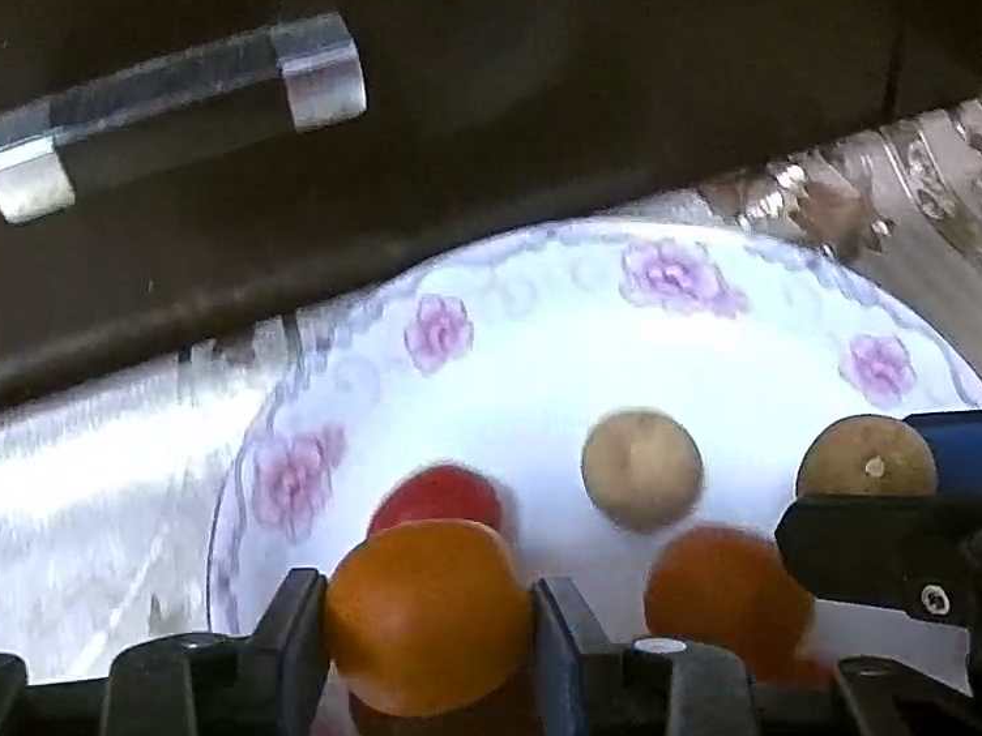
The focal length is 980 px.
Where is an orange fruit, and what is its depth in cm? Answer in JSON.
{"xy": [428, 615], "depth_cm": 13.6}
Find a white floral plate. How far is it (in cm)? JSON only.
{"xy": [555, 302], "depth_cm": 24.9}
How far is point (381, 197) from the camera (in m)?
0.259
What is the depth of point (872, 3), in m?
0.262
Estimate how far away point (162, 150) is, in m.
0.211
